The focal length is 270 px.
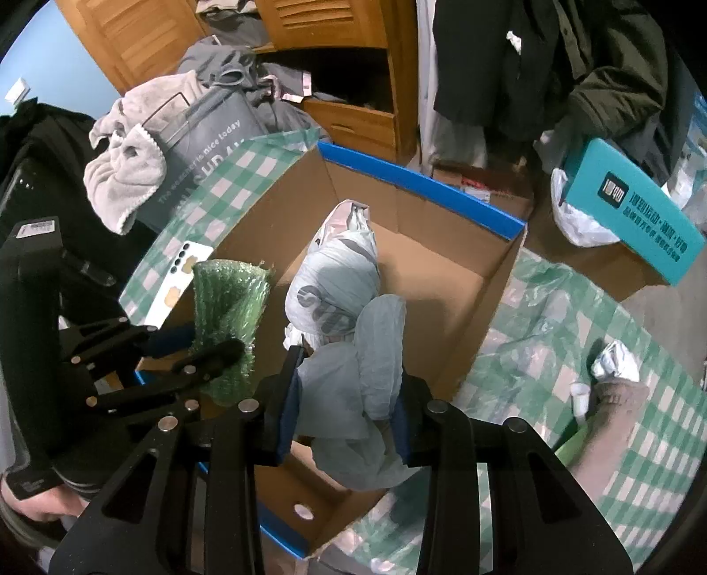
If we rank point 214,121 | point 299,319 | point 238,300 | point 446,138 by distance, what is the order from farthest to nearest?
point 446,138
point 214,121
point 238,300
point 299,319

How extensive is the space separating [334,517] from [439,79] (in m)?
0.648

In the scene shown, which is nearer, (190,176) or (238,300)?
(238,300)

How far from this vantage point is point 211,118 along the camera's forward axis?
1.340 ft

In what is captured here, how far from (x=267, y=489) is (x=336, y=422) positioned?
0.522 feet

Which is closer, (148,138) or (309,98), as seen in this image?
(148,138)

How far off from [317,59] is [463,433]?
41.90 inches

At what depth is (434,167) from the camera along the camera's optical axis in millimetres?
670

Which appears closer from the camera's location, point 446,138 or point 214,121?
point 214,121

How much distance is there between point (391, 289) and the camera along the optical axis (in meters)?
0.295

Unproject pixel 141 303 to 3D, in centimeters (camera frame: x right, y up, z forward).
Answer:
(-33.6, -2.9, 36.6)

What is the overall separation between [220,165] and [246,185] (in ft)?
0.308

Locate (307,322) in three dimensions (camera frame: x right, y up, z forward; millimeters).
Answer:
(-16, -17, 126)

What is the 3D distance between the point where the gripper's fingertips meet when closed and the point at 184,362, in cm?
9.1

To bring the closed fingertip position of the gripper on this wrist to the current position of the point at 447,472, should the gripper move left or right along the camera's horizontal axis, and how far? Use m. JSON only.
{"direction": "right", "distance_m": 0.024}

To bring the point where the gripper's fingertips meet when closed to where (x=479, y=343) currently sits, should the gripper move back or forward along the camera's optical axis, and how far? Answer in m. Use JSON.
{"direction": "forward", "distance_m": 0.022}

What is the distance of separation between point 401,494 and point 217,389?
0.652 ft

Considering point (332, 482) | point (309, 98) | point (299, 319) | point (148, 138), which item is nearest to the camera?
point (299, 319)

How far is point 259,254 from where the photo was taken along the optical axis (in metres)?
0.280

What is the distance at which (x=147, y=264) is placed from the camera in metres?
0.394

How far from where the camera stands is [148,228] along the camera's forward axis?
490mm

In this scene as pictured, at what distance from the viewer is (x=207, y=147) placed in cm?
43.5

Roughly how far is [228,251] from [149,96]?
55.8 cm

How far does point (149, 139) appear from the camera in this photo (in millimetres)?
308

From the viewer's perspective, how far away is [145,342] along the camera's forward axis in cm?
14.3

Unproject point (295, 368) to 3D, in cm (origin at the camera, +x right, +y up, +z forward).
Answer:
(-1.8, -3.2, 10.2)

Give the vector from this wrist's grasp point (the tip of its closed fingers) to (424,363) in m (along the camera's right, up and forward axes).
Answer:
(0.082, -0.041, 0.129)
